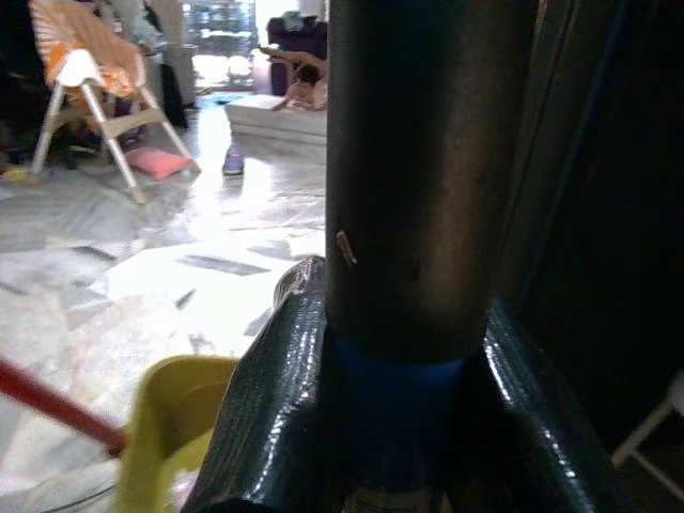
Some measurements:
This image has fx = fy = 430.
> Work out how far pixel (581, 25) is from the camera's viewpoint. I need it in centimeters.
Estimated at 47.1 centimeters.
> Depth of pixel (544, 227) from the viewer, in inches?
Close to 23.5 inches.
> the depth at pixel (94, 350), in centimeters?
Estimated at 116.0 centimeters.
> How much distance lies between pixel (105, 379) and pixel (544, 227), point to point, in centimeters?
It's about 105.5 centimeters.
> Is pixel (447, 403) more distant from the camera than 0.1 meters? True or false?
false
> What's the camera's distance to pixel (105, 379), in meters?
The depth is 1.074 meters.
